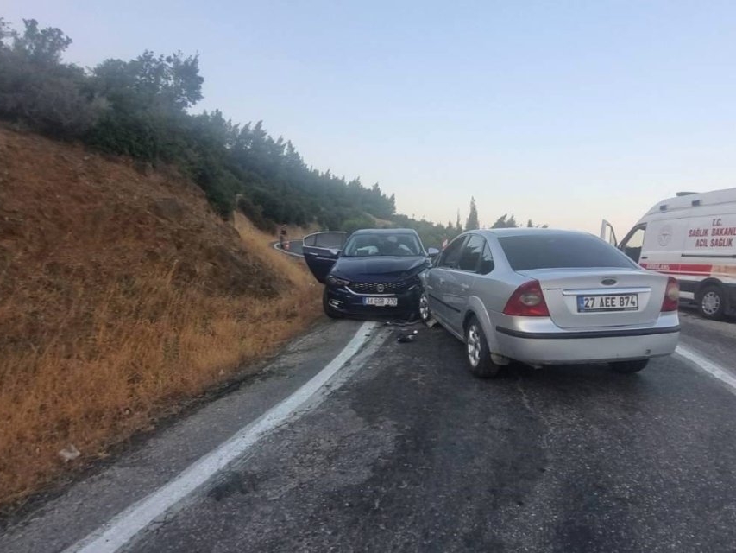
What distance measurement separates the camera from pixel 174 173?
13604mm

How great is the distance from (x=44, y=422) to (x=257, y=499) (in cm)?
203

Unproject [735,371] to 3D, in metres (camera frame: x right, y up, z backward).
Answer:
(3.90, -1.00, -5.61)

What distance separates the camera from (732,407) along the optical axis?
4363 mm

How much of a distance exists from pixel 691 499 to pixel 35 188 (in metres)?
9.25

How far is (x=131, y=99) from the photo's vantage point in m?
12.9

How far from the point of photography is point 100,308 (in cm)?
699

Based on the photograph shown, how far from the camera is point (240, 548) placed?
2.58 meters

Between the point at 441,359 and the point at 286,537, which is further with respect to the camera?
the point at 441,359

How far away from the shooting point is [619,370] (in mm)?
5452

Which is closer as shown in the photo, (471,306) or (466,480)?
(466,480)

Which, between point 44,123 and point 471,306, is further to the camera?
point 44,123

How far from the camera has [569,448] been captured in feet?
11.8

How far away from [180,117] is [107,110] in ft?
30.1

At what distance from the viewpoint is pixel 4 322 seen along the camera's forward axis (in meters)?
5.83

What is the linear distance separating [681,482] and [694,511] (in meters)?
0.34

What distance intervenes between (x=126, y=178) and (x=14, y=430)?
8040 millimetres

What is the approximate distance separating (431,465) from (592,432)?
1309 mm

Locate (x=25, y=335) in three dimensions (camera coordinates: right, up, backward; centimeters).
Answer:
(-333, -58, -582)

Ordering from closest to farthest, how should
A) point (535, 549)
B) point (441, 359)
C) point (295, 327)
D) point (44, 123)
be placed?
point (535, 549)
point (441, 359)
point (295, 327)
point (44, 123)

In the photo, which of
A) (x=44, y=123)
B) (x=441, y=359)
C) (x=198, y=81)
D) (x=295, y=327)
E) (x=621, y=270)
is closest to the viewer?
(x=621, y=270)

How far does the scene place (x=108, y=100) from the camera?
1210cm

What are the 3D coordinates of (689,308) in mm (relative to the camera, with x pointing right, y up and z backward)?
(7539, -739, -12469)
